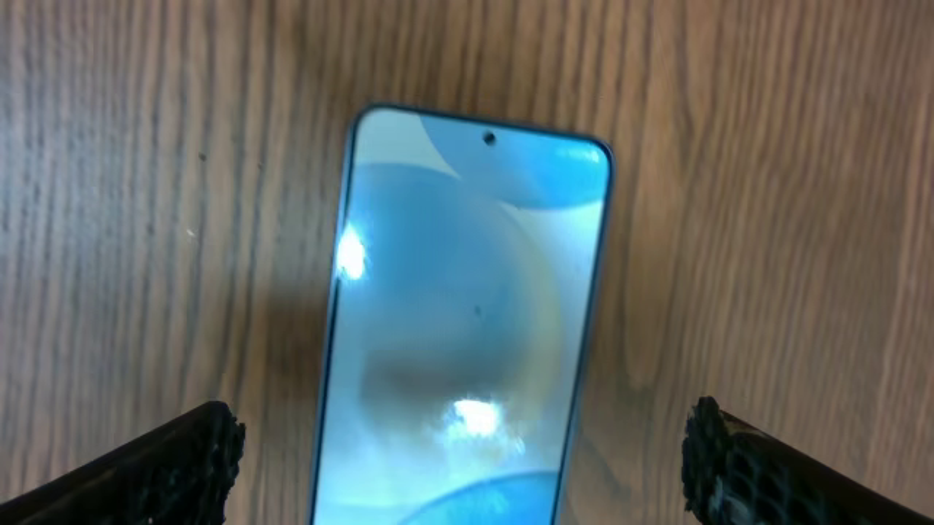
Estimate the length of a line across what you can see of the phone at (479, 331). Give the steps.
Actual size ≈ 7.6 cm
Edges: (330, 312), (583, 345)
Size in pixels = √((583 − 330)² + (345 − 312)²) = 255 px
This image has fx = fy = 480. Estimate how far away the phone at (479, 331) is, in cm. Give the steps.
Distance from the camera = focal length × actual size ÷ size in pixels = 480 × 7.6 ÷ 255 = 14.3 cm
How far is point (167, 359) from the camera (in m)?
0.135
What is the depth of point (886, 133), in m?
0.163
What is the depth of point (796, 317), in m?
0.166
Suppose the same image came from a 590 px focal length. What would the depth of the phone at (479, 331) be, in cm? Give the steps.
Distance from the camera = focal length × actual size ÷ size in pixels = 590 × 7.6 ÷ 255 = 17.6 cm
